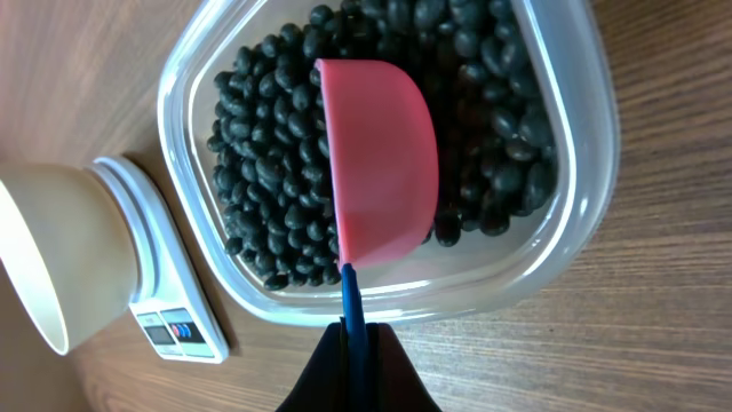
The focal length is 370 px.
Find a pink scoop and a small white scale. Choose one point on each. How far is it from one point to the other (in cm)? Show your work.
Pink scoop: pixel (382, 143), depth ≈ 11.2 cm
Small white scale: pixel (168, 304), depth ≈ 35.0 cm
Offset across the image ≈ 22.1 cm
Depth offset = 35.0 − 11.2 = 23.8 cm
Distance = √(offset across the image² + depth offset²) = √(22.1² + 23.8²) = 32.5 cm
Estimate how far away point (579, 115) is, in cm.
7.1
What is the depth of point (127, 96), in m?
0.328
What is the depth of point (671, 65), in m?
0.115
